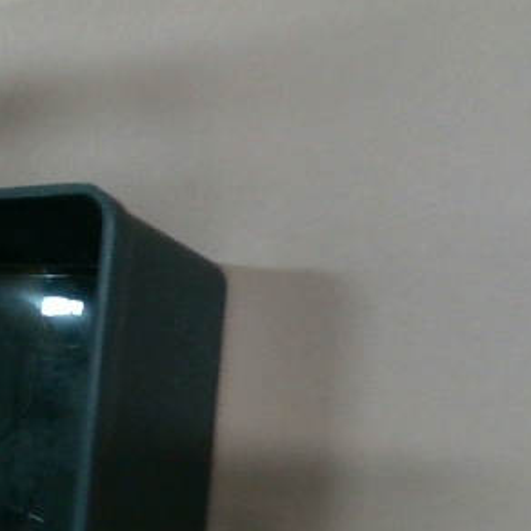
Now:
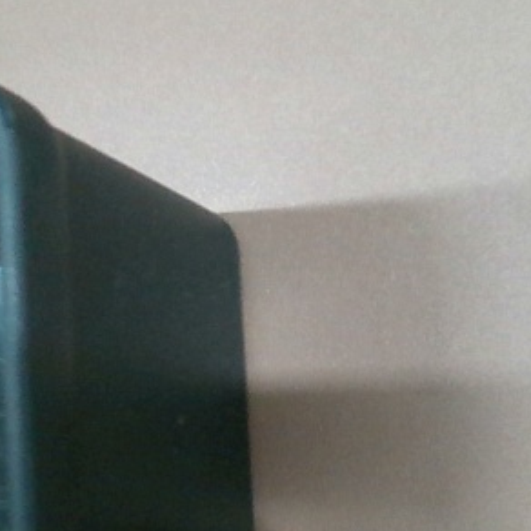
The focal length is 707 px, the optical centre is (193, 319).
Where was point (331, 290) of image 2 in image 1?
[281, 326]
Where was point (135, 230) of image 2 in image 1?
[165, 276]
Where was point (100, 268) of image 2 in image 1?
[144, 294]
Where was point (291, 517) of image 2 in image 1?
[236, 466]
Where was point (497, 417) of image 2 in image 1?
[364, 416]
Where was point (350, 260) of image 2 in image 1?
[294, 310]
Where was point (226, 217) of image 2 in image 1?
[224, 271]
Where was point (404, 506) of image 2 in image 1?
[304, 465]
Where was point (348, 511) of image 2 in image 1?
[271, 465]
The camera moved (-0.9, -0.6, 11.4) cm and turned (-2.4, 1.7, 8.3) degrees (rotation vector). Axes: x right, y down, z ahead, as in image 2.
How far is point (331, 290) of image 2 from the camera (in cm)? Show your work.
Match in image 1: (281, 326)
Lens distortion: small
Corrected for the turn = (281, 326) rotated by (2.4, -1.7, -8.3) degrees = (258, 285)
Shift in x = 258 − 331 = -73 px
Pixels from centre = 258 − 193 = 65 px
Depth = (focal length × move right − pixels from centre × move ahead) ÷ shift = (707 × (-0.9) − 65 × 11.4) ÷ (-73) = (-636.3 − 741) ÷ (-73) = -1377.3 ÷ (-73) = 18.9 cm
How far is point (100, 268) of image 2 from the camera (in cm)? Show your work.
Match in image 1: (144, 294)
Lens distortion: small
Corrected for the turn = (144, 294) rotated by (2.4, -1.7, -8.3) degrees = (118, 273)
Shift in x = 118 − 100 = 18 px
Pixels from centre = 118 − 193 = -75 px
Depth = (focal length × move right − pixels from centre × move ahead) ÷ shift = (707 × (-0.9) − (-75) × 11.4) ÷ 18 = (-636.3 − (-855)) ÷ 18 = 218.7 ÷ 18 = 12.1 cm
